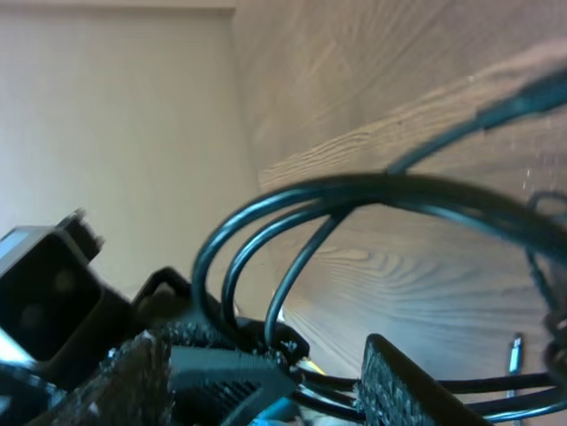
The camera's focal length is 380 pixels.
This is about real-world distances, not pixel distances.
Operator: How far is the spot at pixel <190, 367> away from the spot at pixel <85, 258>?
Robot: ~7.1 cm
Operator: How far is the spot at pixel <78, 259> away from the spot at pixel <249, 82>?
Robot: ~77.3 cm
Operator: How far is the spot at pixel <388, 407> away from the spot at pixel <96, 70>?
Robot: ~95.2 cm
Operator: distance camera the spot at pixel <78, 259>
Robot: ~16.4 cm
